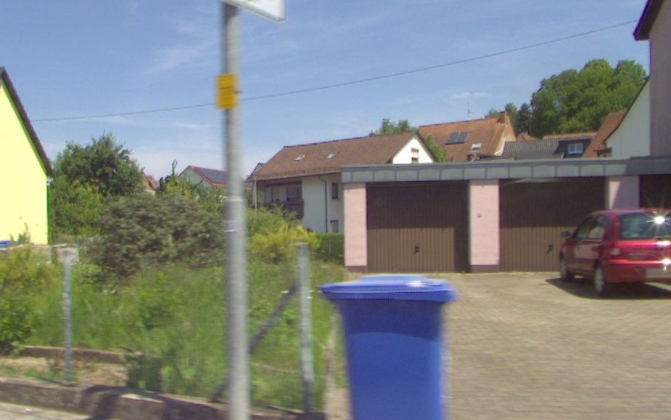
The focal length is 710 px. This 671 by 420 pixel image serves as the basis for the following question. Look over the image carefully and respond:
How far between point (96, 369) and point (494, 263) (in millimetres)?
12652

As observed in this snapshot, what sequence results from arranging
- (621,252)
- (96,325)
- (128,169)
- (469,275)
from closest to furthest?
1. (96,325)
2. (621,252)
3. (469,275)
4. (128,169)

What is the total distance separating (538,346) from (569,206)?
10.2m

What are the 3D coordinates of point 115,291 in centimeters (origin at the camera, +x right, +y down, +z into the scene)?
(-291, 103, 912)

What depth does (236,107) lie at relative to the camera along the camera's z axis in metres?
4.32

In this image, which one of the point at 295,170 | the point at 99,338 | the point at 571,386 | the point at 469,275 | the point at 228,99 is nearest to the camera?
the point at 228,99

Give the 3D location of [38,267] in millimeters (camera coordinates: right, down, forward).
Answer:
(-4734, 873, 10852)

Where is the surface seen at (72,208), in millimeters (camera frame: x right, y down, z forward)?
(-17636, -80, 46182)

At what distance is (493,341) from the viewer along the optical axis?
8370mm

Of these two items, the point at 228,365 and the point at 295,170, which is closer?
the point at 228,365

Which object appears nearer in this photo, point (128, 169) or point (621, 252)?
point (621, 252)

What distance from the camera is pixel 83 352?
247 inches

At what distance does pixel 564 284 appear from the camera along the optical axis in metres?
14.8

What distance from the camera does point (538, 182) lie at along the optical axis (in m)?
17.7

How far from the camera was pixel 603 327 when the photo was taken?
9393 mm

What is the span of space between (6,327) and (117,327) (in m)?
1.31

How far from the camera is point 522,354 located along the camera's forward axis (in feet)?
25.4

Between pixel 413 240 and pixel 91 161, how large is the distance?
2066 inches

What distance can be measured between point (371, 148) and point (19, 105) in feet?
119

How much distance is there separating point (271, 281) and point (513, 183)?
28.4 ft

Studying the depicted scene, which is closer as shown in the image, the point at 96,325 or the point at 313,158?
the point at 96,325

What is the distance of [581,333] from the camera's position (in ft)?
29.3

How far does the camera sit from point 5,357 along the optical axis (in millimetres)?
7310
